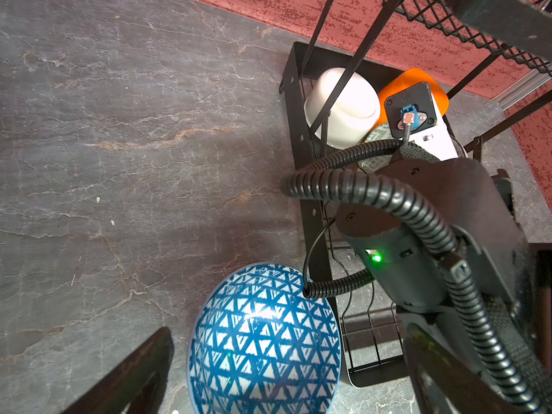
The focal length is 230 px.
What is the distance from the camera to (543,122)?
0.576 meters

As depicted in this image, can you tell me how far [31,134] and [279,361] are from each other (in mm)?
335

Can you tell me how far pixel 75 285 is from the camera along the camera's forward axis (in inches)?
8.99

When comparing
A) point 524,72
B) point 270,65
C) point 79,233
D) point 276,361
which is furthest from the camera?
point 524,72

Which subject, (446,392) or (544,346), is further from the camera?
(544,346)

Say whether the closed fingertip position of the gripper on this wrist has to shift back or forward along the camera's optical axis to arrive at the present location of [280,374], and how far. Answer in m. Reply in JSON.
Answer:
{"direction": "forward", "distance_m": 0.094}

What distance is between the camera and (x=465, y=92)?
58.5cm

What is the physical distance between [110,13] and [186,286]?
1.266ft

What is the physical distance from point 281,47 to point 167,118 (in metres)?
0.259

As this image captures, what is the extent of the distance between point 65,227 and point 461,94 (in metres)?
0.819

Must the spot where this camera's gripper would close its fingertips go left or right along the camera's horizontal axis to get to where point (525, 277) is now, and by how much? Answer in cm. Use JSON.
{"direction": "right", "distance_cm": 11.8}

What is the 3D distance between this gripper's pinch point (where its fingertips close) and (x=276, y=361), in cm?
11.8

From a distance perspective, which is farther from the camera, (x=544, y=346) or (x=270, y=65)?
(x=270, y=65)

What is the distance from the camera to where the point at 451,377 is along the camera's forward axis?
6.6 cm

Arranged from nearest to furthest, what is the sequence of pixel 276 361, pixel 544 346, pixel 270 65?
pixel 544 346 < pixel 276 361 < pixel 270 65

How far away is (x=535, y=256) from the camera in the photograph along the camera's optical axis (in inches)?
4.92

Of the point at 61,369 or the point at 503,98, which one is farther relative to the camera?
the point at 503,98

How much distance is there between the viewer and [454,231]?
84 millimetres

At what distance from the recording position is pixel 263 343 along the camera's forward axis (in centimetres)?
19.3

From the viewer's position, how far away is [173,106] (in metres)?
0.326

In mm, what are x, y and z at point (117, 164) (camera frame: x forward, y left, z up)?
(279, 181, 46)

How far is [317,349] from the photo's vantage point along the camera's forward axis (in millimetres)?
195

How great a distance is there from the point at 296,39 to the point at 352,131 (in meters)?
0.268

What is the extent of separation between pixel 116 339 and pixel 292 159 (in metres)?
0.279

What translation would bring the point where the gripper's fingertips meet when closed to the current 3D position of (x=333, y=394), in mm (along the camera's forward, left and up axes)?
(82, -40, -83)

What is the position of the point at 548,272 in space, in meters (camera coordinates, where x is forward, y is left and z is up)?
(0.119, -0.149, -0.033)

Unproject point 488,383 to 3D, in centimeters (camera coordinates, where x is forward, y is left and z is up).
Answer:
(9.6, -9.2, -7.1)
